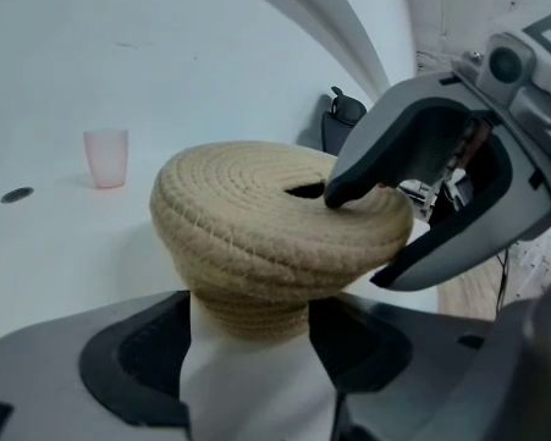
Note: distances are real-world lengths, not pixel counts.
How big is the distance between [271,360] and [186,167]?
0.453 feet

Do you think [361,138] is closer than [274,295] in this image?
No

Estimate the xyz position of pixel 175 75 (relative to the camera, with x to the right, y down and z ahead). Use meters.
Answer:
(-0.245, -0.364, 0.334)

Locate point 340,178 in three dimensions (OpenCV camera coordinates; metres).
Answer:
(0.033, -0.020, 0.090)

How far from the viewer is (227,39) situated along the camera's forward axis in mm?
374

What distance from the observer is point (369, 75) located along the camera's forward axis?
1241 millimetres

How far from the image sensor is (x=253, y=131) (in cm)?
62.6

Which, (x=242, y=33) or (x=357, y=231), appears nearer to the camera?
(x=357, y=231)

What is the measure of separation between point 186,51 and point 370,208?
0.545 metres

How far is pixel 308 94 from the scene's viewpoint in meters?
0.769

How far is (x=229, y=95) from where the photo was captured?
1.572 feet

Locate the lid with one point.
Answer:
(249, 209)

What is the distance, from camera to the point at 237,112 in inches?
21.10

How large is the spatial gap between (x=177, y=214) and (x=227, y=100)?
0.569 m

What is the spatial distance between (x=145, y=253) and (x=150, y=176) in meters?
0.239

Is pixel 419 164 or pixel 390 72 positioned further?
pixel 390 72

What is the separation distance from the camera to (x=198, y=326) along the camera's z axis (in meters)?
0.122

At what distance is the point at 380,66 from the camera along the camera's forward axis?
1024 mm
